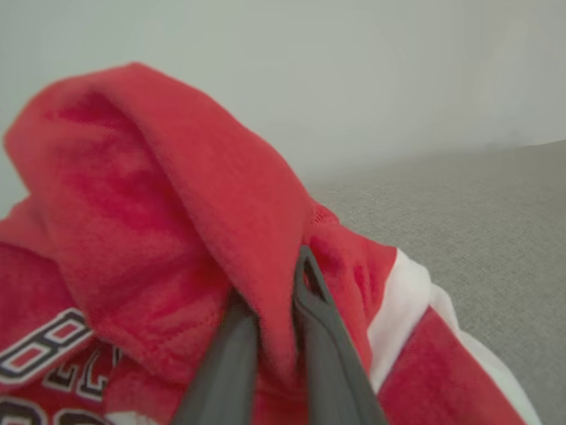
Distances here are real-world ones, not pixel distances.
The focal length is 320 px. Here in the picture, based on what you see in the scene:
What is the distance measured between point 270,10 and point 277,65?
0.158ft

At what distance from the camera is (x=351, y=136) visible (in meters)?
0.43

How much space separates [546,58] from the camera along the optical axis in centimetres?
54.7

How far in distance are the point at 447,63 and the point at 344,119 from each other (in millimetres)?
177

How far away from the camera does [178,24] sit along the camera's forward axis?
0.888 ft

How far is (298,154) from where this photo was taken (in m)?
0.41

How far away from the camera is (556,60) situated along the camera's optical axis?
22.29 inches

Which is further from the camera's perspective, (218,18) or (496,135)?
(496,135)

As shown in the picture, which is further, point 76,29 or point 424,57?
point 424,57

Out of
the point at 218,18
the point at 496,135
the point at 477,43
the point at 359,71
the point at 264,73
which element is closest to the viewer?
the point at 218,18

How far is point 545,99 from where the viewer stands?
62.2 cm

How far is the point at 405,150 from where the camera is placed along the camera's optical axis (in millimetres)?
500

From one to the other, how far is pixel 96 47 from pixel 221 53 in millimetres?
104

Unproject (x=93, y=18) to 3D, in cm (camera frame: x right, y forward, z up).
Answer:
(-14.5, 24.2, 14.8)

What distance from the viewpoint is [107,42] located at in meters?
0.25

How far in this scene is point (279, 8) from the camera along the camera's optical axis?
0.990 ft

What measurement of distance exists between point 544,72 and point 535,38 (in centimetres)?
10.3

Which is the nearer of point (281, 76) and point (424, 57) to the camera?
point (281, 76)

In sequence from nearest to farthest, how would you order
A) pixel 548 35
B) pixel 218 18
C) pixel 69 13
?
pixel 69 13 → pixel 218 18 → pixel 548 35

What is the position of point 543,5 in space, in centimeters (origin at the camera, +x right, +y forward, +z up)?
(39.6, 46.8, 31.6)

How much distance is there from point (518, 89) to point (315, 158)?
427mm

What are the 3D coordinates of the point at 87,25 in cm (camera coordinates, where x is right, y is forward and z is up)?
(-15.0, 24.2, 14.3)

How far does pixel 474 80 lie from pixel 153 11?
0.46m
